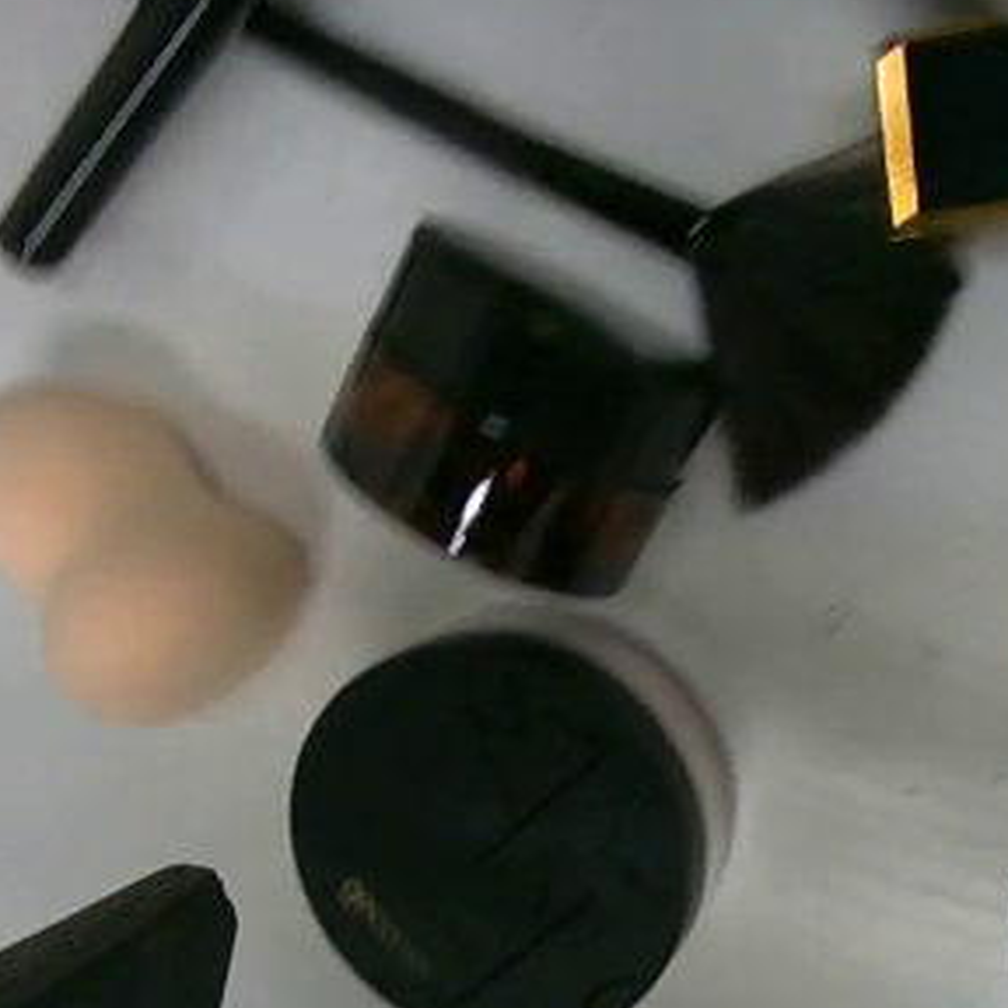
If the peach sponge should be pushed away from the black compact, do the fingers go on its right or left side in the camera image? right
If a zoomed-in crop is centered on the peach sponge and I want it on the black compact instead, which way do I slide the crop, right or left? right
